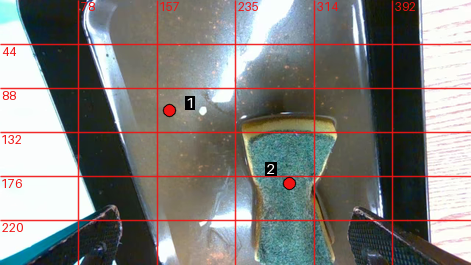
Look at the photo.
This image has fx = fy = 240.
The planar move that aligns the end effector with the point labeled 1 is 44 millimetres left and 16 millimetres up.
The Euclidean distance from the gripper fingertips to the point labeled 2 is 63 millimetres.
